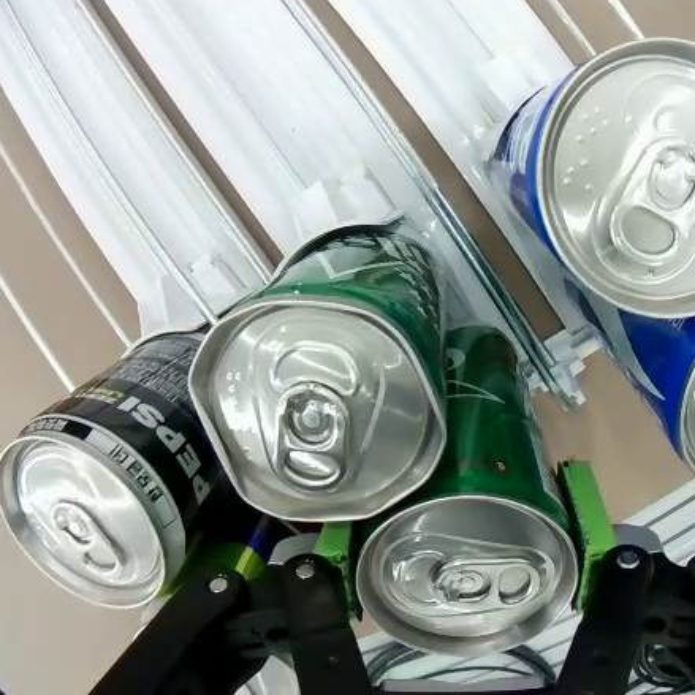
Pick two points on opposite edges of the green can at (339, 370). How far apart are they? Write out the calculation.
Real span ≈ 5.0 cm
Edges: (192, 372), (442, 369)
Span in pixels = √((442 − 192)² + (372 − 369)²) = 250 px
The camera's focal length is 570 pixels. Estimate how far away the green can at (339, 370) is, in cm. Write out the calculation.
Distance from the camera = focal length × real span ÷ span in pixels = 570 × 5.0 ÷ 250 = 11.4 cm
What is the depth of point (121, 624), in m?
0.341
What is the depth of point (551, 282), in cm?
23.4
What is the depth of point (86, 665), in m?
0.369
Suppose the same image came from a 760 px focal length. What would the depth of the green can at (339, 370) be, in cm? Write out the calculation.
Distance from the camera = focal length × real span ÷ span in pixels = 760 × 5.0 ÷ 250 = 15.2 cm
